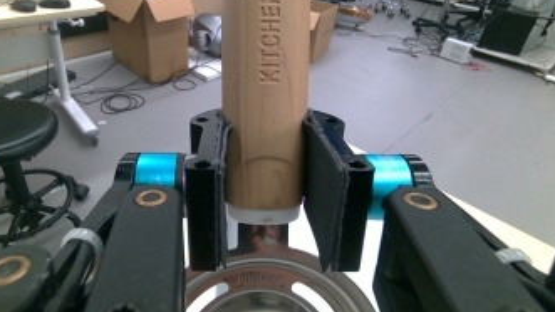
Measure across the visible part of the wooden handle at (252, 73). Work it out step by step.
Physical size ≈ 2.3 cm
Opposite edges: (223, 73), (307, 73)
Apparent size = 307 − 223 = 84 px
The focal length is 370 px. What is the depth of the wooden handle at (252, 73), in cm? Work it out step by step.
Distance = focal length × physical size ÷ apparent size = 370 × 2.3 ÷ 84 = 10.1 cm
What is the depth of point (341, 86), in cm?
240.4
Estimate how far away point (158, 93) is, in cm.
218.2
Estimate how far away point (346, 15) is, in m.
3.79
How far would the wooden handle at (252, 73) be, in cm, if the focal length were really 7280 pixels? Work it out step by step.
Distance = focal length × physical size ÷ apparent size = 7280 × 2.3 ÷ 84 = 199.3 cm
